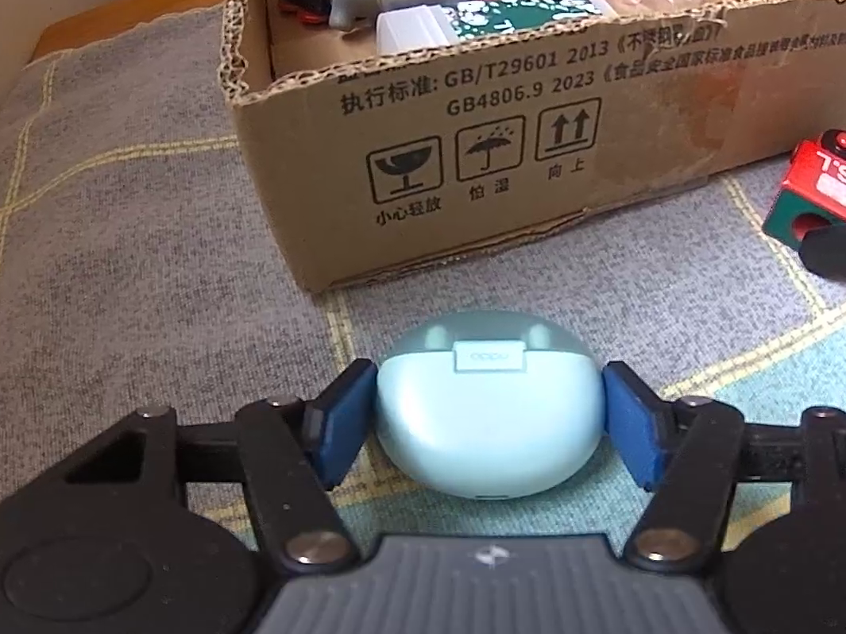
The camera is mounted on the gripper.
Give a pixel on the pale mint earbud case, and its distance along the optical axis in m. Answer: (487, 401), 0.132 m
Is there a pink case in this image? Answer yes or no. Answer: No.
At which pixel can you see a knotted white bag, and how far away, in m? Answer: I'd need a view that shows the knotted white bag, and this one doesn't.
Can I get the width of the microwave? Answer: No microwave in view, so I can't say.
